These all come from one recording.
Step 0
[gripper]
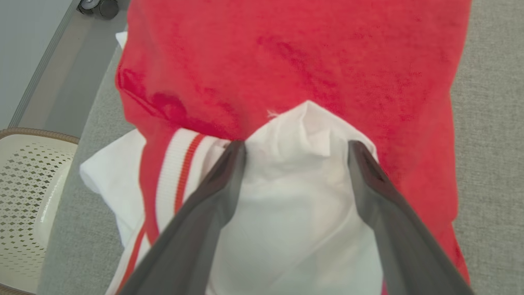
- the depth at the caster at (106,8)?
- 69.3 cm
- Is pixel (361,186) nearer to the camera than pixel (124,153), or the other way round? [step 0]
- Pixel (361,186)
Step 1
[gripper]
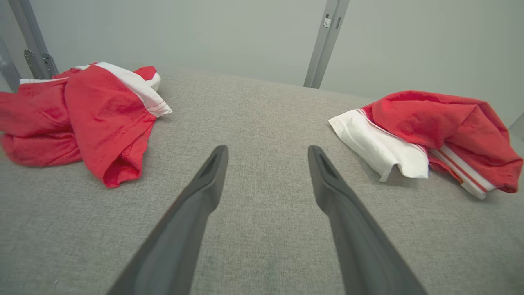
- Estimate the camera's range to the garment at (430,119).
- 24.0 cm
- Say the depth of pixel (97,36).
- 67.2 cm
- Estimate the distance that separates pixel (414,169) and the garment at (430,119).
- 7.0 cm
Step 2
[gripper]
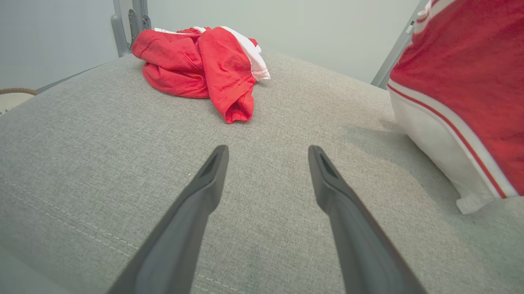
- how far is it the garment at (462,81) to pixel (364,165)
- 12.2 cm
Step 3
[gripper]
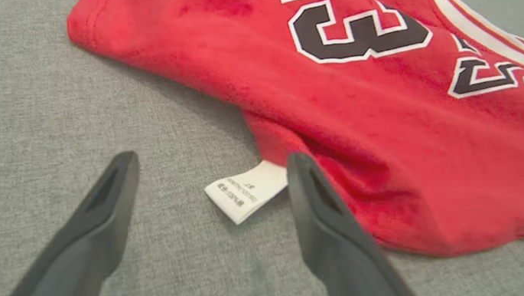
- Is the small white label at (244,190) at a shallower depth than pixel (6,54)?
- Yes
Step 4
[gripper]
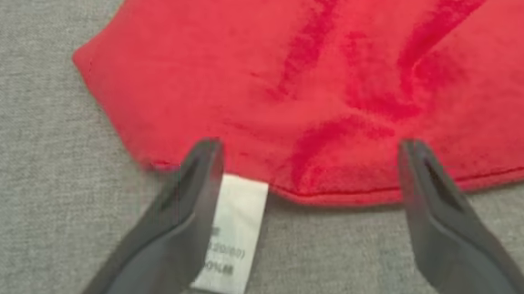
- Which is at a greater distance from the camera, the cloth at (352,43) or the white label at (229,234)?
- The cloth
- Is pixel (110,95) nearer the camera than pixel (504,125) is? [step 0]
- No
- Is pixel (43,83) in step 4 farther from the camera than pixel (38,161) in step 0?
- No
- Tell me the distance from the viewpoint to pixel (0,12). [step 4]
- 19.7 cm
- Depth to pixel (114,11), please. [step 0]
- 70.9 cm
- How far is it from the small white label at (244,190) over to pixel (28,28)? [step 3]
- 16.1 cm
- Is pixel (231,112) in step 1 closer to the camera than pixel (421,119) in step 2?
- No
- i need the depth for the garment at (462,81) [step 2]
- 17.9 cm
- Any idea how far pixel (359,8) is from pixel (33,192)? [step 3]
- 20.7 cm
